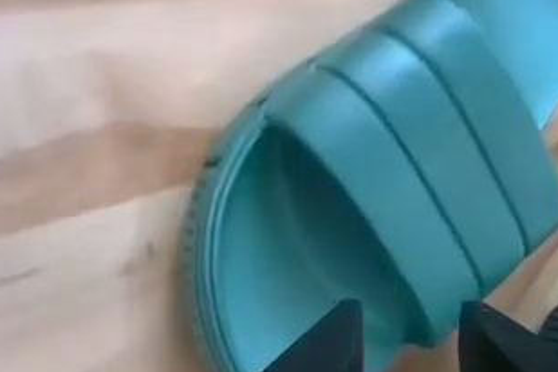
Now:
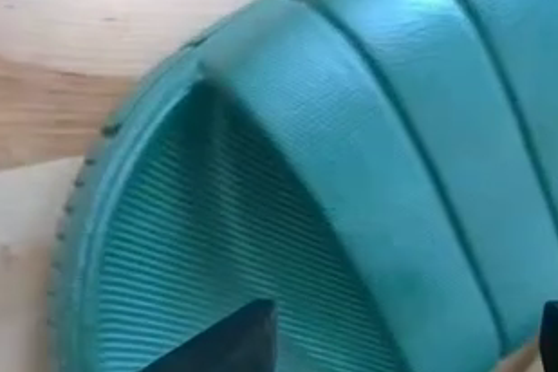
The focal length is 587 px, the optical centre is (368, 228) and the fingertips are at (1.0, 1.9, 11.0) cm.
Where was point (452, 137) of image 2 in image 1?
[431, 151]
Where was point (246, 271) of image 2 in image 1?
[308, 246]
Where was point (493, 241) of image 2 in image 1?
[467, 218]
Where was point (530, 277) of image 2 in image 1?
[495, 240]
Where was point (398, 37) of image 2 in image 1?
[389, 89]
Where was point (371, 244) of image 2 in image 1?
[387, 226]
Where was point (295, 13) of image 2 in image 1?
[321, 78]
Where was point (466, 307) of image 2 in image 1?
[454, 265]
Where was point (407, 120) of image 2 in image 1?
[401, 142]
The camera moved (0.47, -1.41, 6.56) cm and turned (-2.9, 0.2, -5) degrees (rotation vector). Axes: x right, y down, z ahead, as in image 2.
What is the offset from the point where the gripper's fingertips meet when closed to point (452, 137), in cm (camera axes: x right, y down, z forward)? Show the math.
Match in image 1: (431, 151)
Lens distortion: small, but the parallax is too slight for a reliable depth
Depth ≈ 12.1 cm
Right of the camera = (x - centre x) * depth / focal length = (452 - 368) * 12.1 / 587 = 1.7 cm
Down from the camera = (y - centre y) * depth / focal length = (137 - 228) * 12.1 / 587 = -1.9 cm
Offset = (right, down, depth) - fingertips = (1.7, -1.9, 12.1) - (1.0, 1.9, 11.0) = (0.7, -3.8, 1.1) cm
Would the fingertips close on that exact spot? no
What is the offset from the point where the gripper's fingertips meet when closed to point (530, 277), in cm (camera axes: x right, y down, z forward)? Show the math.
Match in image 1: (495, 240)
Lens distortion: small
Corrected for the turn = (495, 240) rotated by (2.9, -0.2, 5) degrees = (493, 221)
Shift in y = 221 - 277 = -56 px
Pixels from centre = 221 - 228 = -7 px
Depth = (focal length * move down - pixels from centre * move ahead) / shift = (587 * (-1.41) - (-7) * 6.56) / (-56) = (-827.67 - (-45.92)) / (-56) = -781.75 / (-56) = 14.0 cm
Right of the camera = (x - centre x) * depth / focal length = (530 - 368) * 14.0 / 587 = 3.9 cm
Down from the camera = (y - centre y) * depth / focal length = (277 - 228) * 14.0 / 587 = 1.2 cm
Offset = (right, down, depth) - fingertips = (3.9, 1.2, 14.0) - (1.0, 1.9, 11.0) = (2.9, -0.7, 3.0) cm
Would the fingertips close on that exact spot? no
